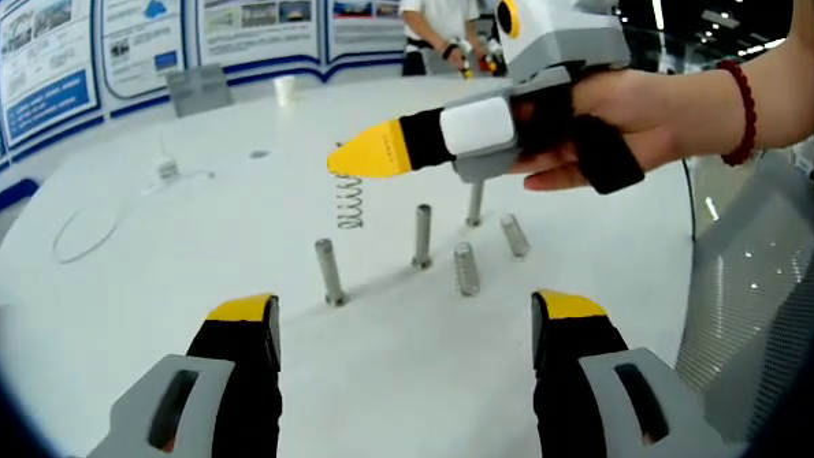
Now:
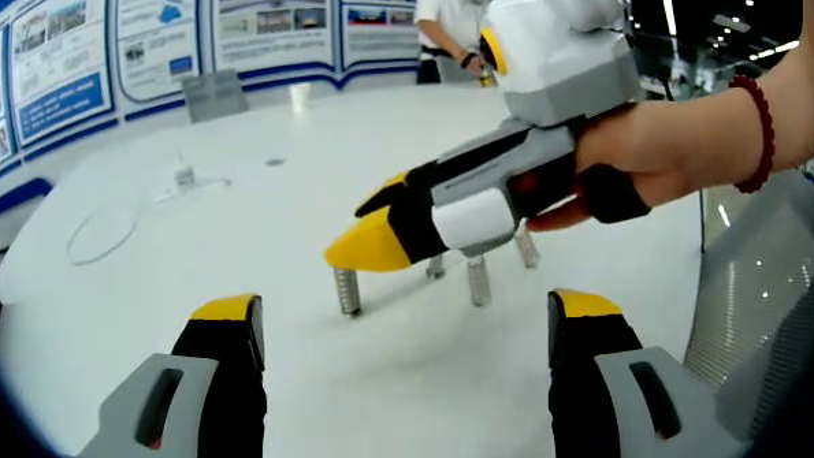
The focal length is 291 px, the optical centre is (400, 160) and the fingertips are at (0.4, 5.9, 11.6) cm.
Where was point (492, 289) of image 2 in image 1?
[481, 278]
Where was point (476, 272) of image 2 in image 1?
[464, 262]
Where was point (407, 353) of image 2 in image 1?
[394, 343]
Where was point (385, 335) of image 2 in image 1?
[371, 325]
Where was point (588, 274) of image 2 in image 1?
[578, 262]
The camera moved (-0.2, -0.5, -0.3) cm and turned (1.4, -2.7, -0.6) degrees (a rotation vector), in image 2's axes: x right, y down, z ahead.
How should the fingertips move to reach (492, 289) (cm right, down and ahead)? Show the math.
In image 1: (481, 278)
Lens distortion: too large to triangulate
Depth ≈ 22.2 cm
Right of the camera ≈ 7.9 cm
Down from the camera ≈ 11.0 cm
Offset = (right, down, depth) - fingertips = (7.9, 11.0, 22.2) - (0.4, 5.9, 11.6) = (7.5, 5.1, 10.6) cm
Would the fingertips close on that exact spot? no
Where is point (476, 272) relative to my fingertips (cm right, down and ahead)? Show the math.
In image 1: (464, 262)
Lens distortion: small
Without the rotation = (464, 262) rotated by (-1.4, 2.7, 0.6) degrees = (478, 272)
Parallax in x = 478 - 476 = 2 px, too small to triangulate
Depth ≈ 23.4 cm
Right of the camera ≈ 6.7 cm
Down from the camera ≈ 9.8 cm
Offset = (right, down, depth) - fingertips = (6.7, 9.8, 23.4) - (0.4, 5.9, 11.6) = (6.3, 3.9, 11.8) cm
Would the fingertips close on that exact spot? no
